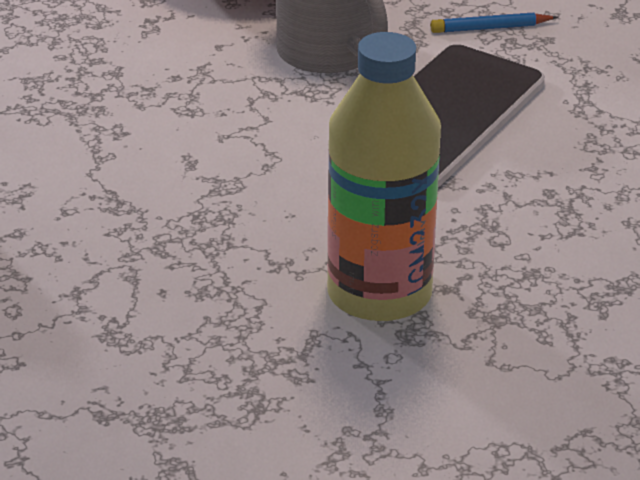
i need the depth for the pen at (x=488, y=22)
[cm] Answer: 132.3 centimetres
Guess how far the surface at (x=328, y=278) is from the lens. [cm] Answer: 108.8 centimetres
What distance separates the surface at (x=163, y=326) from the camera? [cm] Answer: 107.0 centimetres
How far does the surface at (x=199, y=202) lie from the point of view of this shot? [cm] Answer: 116.5 centimetres
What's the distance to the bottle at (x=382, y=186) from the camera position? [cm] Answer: 102.1 centimetres
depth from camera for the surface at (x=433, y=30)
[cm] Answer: 132.0 centimetres
